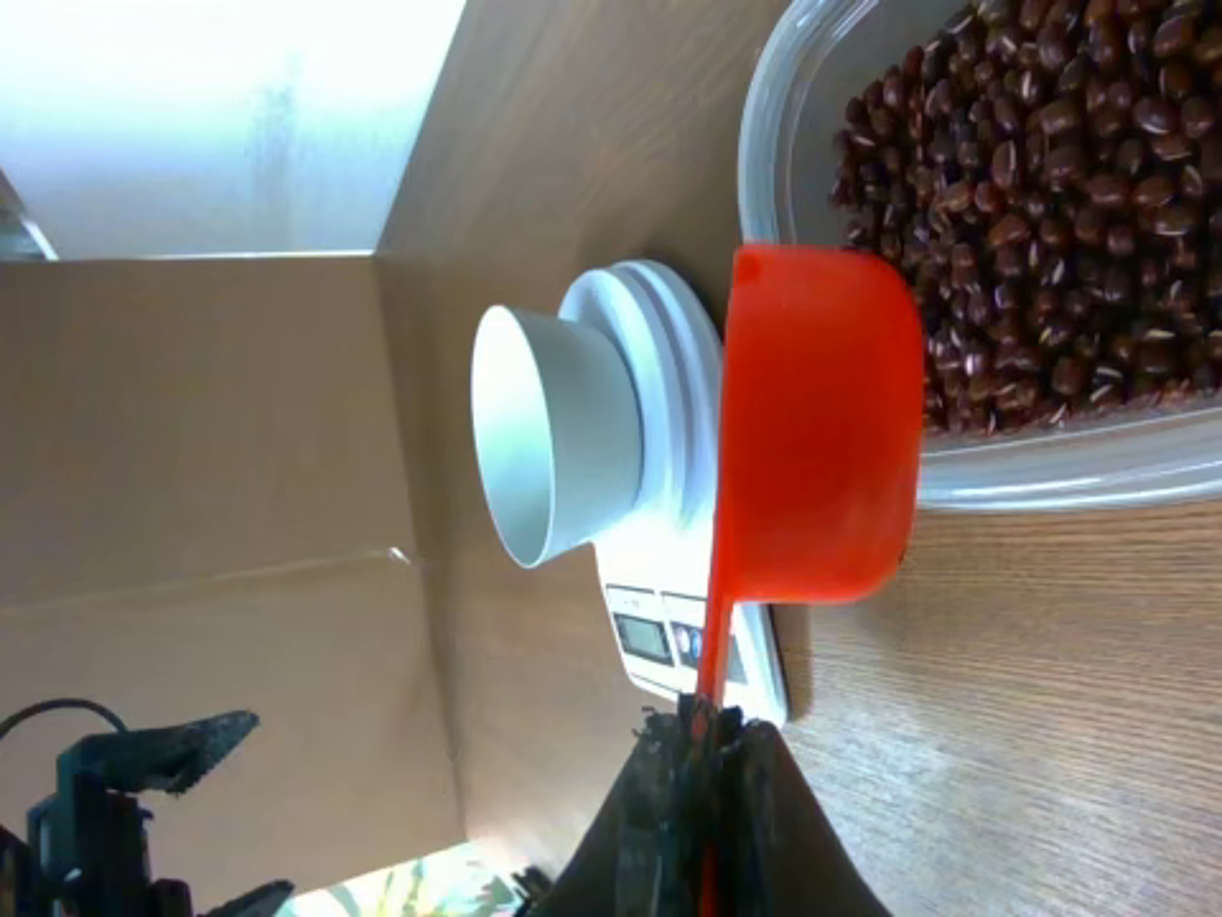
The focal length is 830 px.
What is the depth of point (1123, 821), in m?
0.22
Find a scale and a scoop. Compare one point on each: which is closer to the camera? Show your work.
Scale: at (627, 301), depth ≈ 36.3 cm
Scoop: at (826, 360), depth ≈ 9.7 cm
Comparison: 9.7 < 36.3
Answer: scoop
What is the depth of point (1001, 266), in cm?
17.1
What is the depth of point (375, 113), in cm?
78.2
